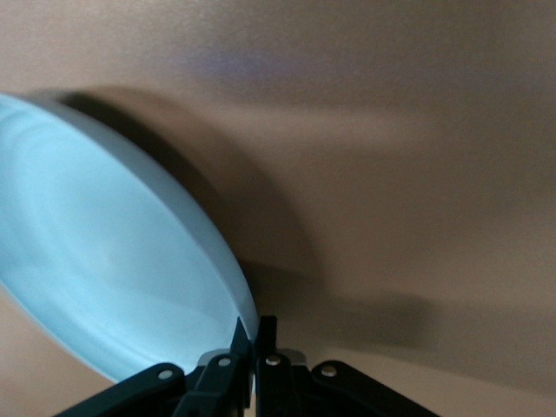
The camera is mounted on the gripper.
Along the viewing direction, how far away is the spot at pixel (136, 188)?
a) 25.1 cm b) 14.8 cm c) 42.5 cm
b
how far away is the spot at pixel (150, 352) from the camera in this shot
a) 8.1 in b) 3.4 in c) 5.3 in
a
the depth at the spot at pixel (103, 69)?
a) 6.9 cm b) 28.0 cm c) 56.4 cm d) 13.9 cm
d
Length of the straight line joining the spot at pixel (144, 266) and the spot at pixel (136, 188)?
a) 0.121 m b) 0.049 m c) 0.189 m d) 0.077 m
b
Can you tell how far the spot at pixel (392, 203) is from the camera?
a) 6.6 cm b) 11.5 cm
b
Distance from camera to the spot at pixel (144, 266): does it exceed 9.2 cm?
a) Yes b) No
a
